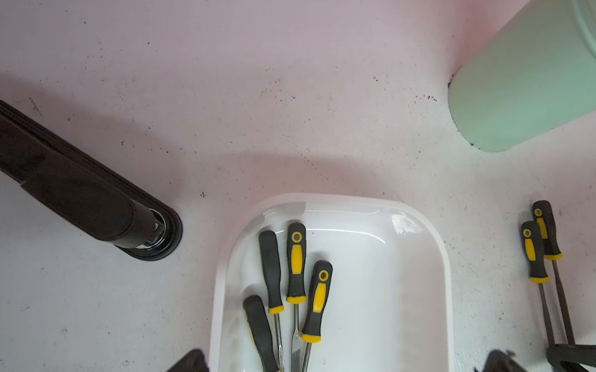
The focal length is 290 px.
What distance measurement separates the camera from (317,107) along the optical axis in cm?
28.3

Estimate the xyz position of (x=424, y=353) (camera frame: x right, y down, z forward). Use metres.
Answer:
(0.104, 0.129, 0.213)

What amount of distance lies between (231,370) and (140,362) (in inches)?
2.55

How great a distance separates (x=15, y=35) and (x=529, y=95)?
41.2 cm

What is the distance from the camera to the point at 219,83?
0.278 m

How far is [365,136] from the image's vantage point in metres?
0.282

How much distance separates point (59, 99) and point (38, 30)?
0.057m

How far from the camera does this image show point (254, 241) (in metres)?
0.249

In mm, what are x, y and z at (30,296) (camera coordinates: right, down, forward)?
(-184, 74, 229)

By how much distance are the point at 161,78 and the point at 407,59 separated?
0.243m

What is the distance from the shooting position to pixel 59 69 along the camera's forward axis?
26.6 cm

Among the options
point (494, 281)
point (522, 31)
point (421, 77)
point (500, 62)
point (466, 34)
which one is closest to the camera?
point (522, 31)

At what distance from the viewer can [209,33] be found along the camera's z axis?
28.7cm

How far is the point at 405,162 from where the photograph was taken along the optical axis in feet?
0.922

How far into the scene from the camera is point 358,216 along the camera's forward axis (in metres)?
0.241

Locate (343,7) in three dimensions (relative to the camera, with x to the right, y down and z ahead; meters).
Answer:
(0.051, -0.177, 0.312)

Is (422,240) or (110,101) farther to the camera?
(110,101)

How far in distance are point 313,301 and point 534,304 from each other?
24.4cm

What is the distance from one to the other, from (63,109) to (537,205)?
1.474 ft

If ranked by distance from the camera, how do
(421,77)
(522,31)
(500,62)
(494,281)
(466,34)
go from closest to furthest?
(522,31) < (500,62) < (494,281) < (421,77) < (466,34)

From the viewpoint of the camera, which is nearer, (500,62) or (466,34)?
(500,62)

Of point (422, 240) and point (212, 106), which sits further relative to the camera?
point (212, 106)

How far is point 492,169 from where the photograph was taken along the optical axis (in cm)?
29.1
